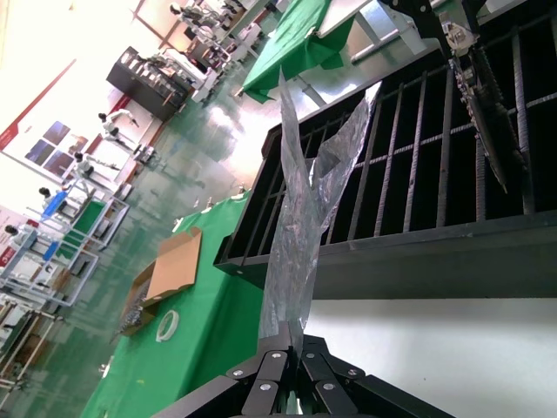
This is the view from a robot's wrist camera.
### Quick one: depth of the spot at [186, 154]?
Roughly 5.58 m.

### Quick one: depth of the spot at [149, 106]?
Roughly 7.58 m.

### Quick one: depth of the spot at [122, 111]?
Roughly 7.15 m.

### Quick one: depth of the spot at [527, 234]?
Roughly 0.27 m.

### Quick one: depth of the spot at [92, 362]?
Roughly 3.74 m.

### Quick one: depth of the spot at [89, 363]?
Roughly 3.79 m.

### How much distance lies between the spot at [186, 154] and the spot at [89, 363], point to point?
Around 3.23 m, point to point.

